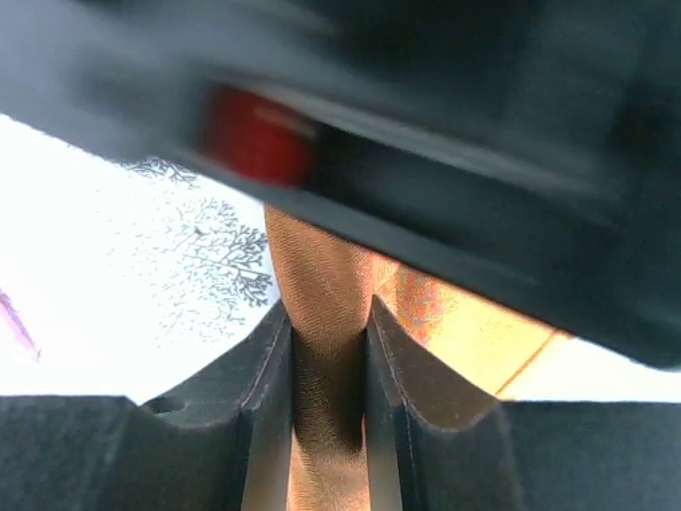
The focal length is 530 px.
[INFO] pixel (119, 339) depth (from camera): 16 centimeters
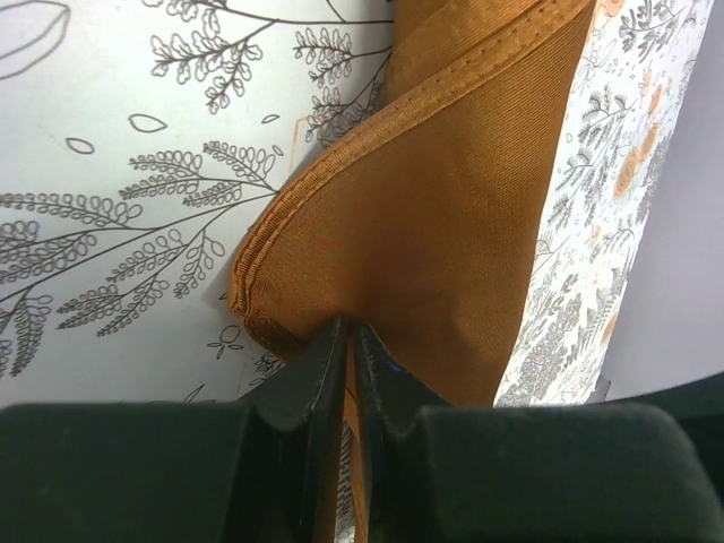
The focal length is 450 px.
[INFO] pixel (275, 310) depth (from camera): 12 centimeters
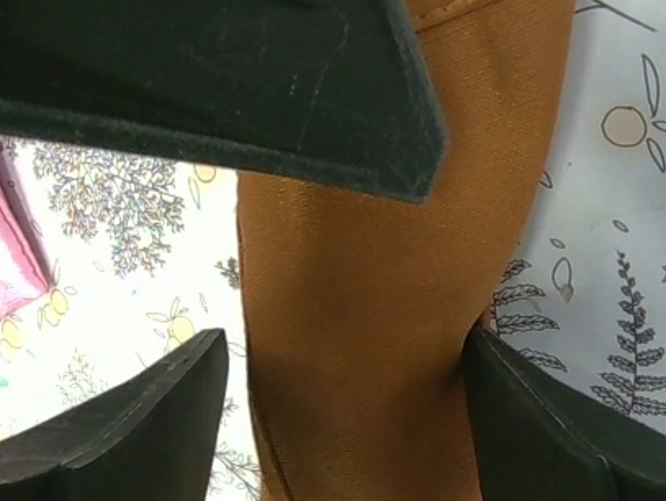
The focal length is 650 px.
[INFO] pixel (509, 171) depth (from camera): 12 centimeters
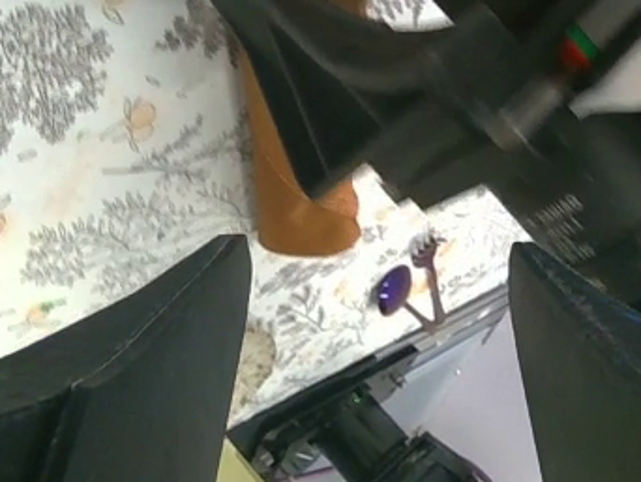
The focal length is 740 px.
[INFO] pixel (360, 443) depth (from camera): 61 centimeters
